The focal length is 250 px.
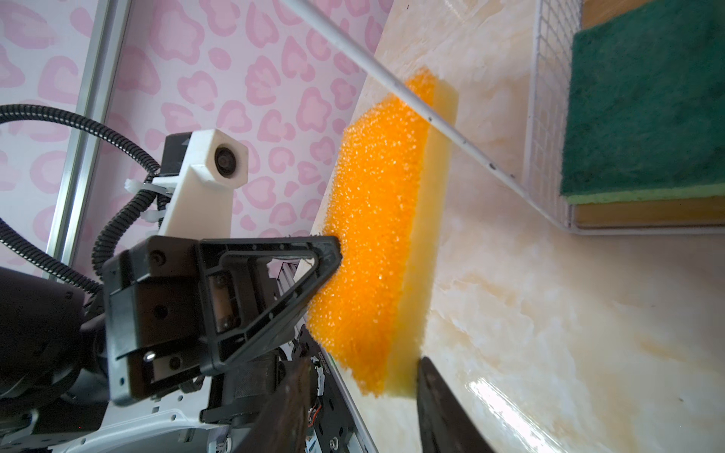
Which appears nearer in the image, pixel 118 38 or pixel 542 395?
pixel 542 395

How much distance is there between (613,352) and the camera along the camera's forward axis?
0.515 ft

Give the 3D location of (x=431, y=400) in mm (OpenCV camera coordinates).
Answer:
(20, 46, 72)

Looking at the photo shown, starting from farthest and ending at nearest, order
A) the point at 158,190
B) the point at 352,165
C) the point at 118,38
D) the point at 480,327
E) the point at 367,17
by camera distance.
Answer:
the point at 367,17
the point at 118,38
the point at 480,327
the point at 158,190
the point at 352,165

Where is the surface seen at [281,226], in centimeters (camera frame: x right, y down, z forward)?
(-19.6, -0.3, 63.1)

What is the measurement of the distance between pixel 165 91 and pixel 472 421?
63.2 cm

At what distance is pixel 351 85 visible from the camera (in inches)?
23.70

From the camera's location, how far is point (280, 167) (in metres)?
0.587

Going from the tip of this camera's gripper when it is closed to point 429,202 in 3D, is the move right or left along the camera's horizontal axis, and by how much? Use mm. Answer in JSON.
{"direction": "right", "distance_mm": 29}

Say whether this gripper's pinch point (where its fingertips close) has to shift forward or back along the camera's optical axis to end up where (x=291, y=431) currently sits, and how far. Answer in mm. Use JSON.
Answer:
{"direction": "back", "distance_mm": 23}

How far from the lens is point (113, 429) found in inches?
11.62

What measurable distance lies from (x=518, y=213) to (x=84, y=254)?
27.01 inches

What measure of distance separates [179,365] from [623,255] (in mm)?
265

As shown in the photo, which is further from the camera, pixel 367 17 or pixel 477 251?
pixel 367 17

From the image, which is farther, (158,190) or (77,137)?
(77,137)

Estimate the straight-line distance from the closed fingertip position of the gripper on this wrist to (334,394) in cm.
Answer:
30.6

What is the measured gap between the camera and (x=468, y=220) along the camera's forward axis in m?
0.259

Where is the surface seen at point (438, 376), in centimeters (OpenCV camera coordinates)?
(2.5, 4.5, 8.1)

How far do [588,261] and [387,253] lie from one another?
163 mm

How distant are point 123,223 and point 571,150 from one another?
29.9cm

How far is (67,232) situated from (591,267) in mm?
695

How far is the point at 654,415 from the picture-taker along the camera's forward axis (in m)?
0.139

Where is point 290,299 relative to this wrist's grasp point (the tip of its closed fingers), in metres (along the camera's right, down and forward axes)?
(-0.036, -0.015, 0.040)

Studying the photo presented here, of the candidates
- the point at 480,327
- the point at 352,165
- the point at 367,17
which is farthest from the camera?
the point at 367,17

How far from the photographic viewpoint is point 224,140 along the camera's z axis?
17.3 cm

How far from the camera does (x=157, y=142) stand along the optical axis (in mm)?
471

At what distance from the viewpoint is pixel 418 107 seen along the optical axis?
3.51 inches
